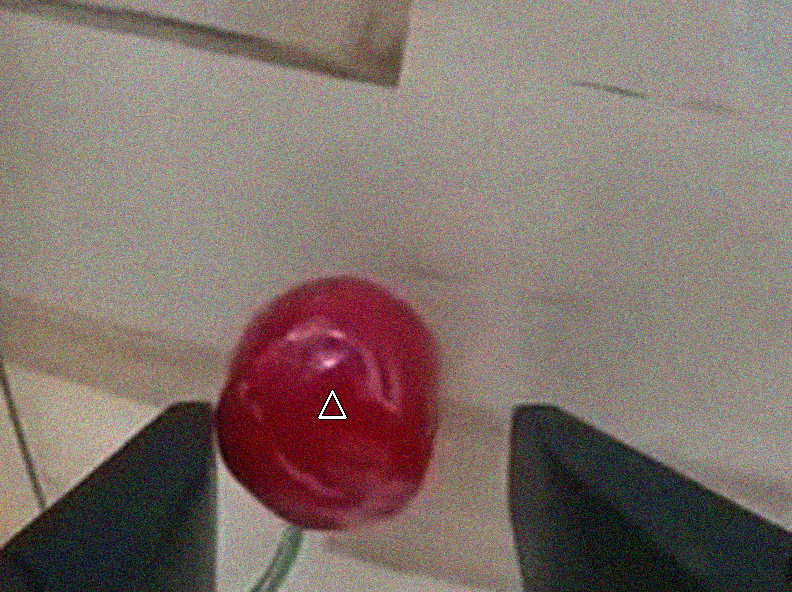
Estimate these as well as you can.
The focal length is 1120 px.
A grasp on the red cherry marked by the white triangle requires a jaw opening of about 2 centimeters.
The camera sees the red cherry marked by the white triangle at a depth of 10 centimeters.
